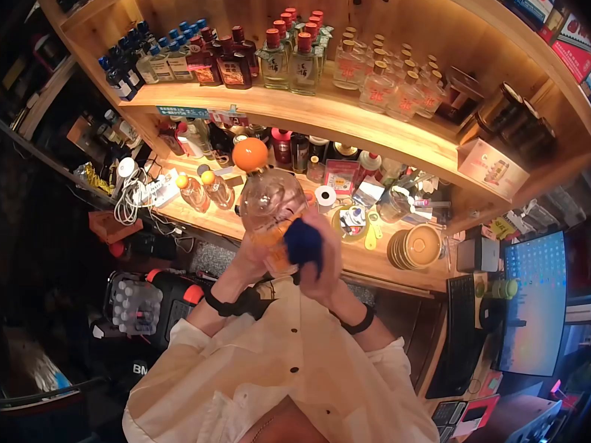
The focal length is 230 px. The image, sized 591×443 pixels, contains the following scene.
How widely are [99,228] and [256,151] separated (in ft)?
4.179

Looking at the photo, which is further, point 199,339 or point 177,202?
point 177,202

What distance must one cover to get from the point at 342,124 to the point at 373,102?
9.3 centimetres

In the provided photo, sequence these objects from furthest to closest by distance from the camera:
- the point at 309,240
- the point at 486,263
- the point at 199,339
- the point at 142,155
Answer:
the point at 142,155 > the point at 486,263 > the point at 199,339 > the point at 309,240

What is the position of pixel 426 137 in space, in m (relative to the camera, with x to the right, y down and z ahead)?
(0.308, -0.195, 0.445)

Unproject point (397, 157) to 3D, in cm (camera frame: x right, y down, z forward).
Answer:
(22.5, -14.2, 45.5)

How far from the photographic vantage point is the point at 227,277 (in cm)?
35.8

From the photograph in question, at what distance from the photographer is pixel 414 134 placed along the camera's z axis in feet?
1.459

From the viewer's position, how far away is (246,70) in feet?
1.383

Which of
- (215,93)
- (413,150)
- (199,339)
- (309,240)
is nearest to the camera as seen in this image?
(309,240)

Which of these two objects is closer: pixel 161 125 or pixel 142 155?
pixel 161 125

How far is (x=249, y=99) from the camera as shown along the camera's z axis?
47.0 cm

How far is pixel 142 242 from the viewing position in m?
1.057

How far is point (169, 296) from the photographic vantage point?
0.820m

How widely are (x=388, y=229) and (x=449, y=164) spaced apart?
387 mm

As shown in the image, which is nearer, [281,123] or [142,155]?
[281,123]

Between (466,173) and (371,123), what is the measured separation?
0.843ft

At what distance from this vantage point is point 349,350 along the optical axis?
32.4 centimetres

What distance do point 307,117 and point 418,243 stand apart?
0.497 m

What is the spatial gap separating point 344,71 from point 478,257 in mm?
753

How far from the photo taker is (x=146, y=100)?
1.602 feet

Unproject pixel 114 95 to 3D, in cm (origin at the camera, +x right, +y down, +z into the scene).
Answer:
(-55.7, -39.0, 45.2)

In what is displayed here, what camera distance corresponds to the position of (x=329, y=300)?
361 mm
